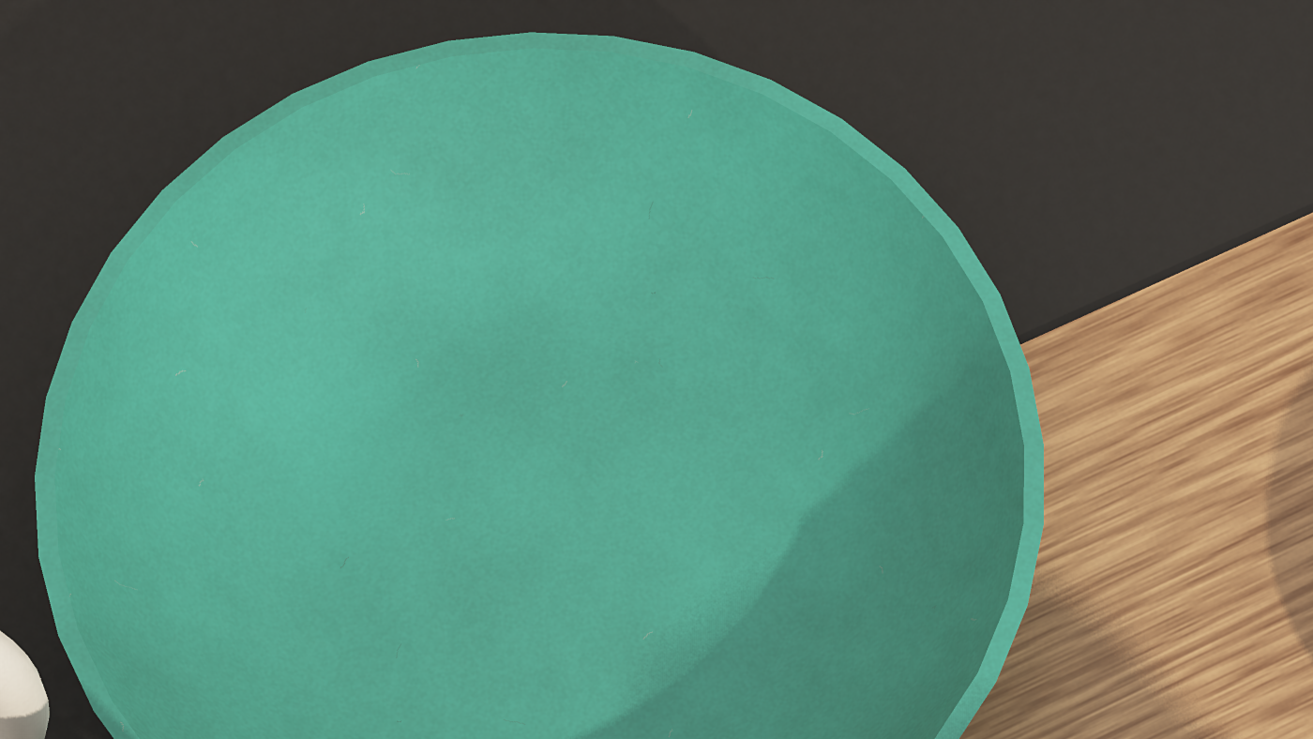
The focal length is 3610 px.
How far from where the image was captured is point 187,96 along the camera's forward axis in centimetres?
61.2

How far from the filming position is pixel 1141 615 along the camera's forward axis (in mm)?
568

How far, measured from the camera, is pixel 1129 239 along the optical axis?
600 millimetres

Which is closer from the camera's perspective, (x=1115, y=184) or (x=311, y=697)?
(x=311, y=697)

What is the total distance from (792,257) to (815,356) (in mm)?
16

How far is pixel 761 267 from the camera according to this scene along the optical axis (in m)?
0.582

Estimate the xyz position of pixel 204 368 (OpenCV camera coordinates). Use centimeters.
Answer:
(-7.1, 0.0, 57.1)

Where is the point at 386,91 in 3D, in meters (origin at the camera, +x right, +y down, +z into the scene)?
(-0.043, -0.044, 0.577)

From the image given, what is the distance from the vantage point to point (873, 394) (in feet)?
1.876

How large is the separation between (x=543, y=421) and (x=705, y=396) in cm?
2.6

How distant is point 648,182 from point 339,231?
0.051m

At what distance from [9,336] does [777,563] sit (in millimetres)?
132

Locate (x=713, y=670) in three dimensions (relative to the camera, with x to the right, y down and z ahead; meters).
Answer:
(0.009, 0.047, 0.559)

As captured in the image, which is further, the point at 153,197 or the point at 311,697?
the point at 153,197

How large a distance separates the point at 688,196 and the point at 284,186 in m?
0.065

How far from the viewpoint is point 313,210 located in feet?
1.901

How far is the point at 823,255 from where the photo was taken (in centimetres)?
57.7

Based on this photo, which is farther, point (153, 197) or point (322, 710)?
point (153, 197)

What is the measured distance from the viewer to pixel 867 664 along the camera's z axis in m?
0.551

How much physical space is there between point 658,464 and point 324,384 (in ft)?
0.182

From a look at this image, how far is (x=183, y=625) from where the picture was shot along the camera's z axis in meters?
0.552
